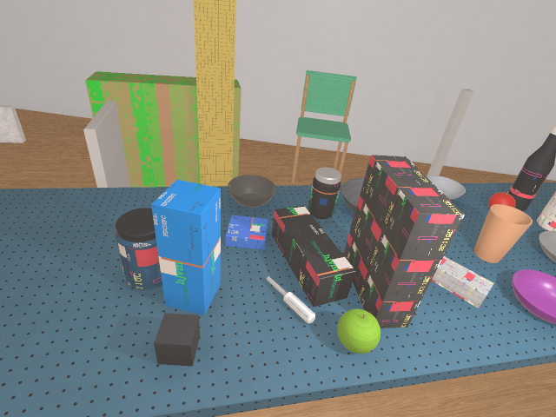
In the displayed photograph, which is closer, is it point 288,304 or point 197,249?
point 197,249

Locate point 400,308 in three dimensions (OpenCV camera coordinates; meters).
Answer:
(0.193, 0.157, 0.510)

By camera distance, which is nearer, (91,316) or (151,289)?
(91,316)

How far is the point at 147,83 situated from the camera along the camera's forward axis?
1.893 meters

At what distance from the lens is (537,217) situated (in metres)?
0.890

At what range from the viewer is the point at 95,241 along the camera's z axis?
63.8cm

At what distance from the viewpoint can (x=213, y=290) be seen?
0.542 meters

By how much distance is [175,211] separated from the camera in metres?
0.418

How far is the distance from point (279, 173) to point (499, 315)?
2460mm

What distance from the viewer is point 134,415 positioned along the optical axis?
0.393m

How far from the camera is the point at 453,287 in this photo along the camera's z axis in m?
0.611

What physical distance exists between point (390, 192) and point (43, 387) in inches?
20.77

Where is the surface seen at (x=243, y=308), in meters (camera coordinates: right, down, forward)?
(-0.057, 0.167, 0.540)

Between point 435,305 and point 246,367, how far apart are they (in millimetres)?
358

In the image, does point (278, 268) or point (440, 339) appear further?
point (278, 268)

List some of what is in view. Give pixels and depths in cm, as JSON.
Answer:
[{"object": "bowl", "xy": [447, 186], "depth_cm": 96.5}, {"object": "box", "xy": [247, 232], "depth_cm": 66.7}, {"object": "jar", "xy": [324, 193], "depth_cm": 73.6}]

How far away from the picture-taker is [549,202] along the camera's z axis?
32.54 inches

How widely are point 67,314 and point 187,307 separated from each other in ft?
0.587
